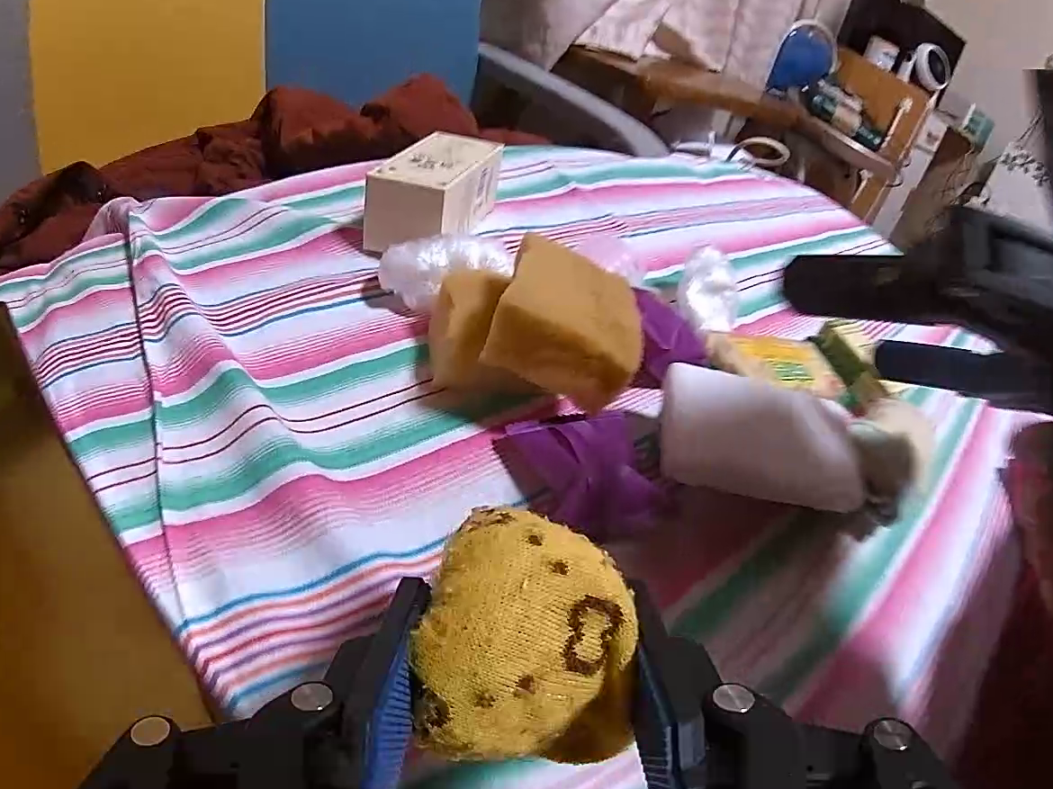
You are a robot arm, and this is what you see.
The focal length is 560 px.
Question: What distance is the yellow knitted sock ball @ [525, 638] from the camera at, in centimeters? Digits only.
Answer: 9.4

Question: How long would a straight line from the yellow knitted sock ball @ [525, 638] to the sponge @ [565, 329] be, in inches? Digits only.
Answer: 5.5

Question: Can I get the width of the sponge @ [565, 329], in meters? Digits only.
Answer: 0.061

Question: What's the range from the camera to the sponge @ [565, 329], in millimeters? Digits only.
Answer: 210

